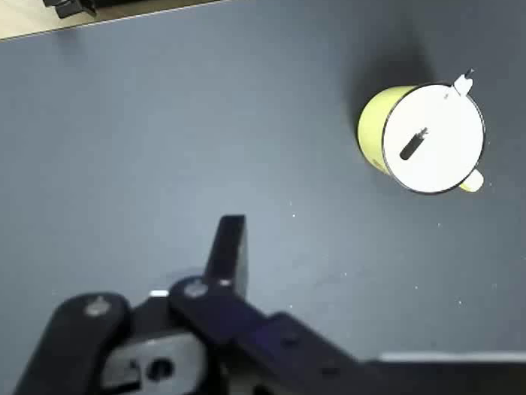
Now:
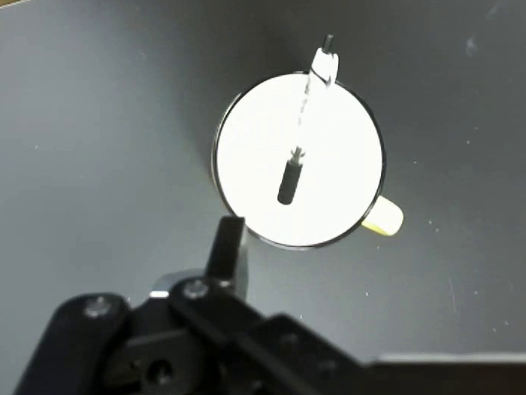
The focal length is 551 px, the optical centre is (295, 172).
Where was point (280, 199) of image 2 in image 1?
[403, 158]
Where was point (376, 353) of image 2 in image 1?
[436, 265]
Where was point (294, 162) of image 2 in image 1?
[419, 135]
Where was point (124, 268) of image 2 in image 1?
[289, 185]
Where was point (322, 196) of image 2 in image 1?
[434, 162]
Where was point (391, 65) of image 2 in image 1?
[486, 72]
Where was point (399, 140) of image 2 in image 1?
hidden
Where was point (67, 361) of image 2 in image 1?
on the gripper
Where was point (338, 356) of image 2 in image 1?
on the gripper
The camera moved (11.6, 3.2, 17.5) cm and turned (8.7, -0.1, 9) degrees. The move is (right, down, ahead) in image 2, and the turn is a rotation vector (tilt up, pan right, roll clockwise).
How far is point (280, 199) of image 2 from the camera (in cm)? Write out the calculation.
Same point in image 1: (403, 158)
Lens distortion: small
With the camera's turn undone = (403, 158) rotated by (-8.7, 0.1, -9) degrees = (408, 225)
Parallax in x = 408 - 280 = 128 px
Pixels from centre = 408 - 295 = 113 px
Depth = (focal length · move right - pixels from centre · move ahead) / parallax = (551 · 11.6 - 113 · 17.5) / 128 = (6391.6 - 1977.5) / 128 = 4414.1 / 128 = 34.5 cm
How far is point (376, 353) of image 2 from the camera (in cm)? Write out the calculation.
Same point in image 1: (436, 265)
Lens distortion: small
With the camera's turn undone = (436, 265) rotated by (-8.7, 0.1, -9) degrees = (462, 329)
Parallax in x = 462 - 376 = 86 px
Pixels from centre = 462 - 295 = 167 px
Depth = (focal length · move right - pixels from centre · move ahead) / parallax = (551 · 11.6 - 167 · 17.5) / 86 = (6391.6 - 2922.5) / 86 = 3469.1 / 86 = 40.3 cm
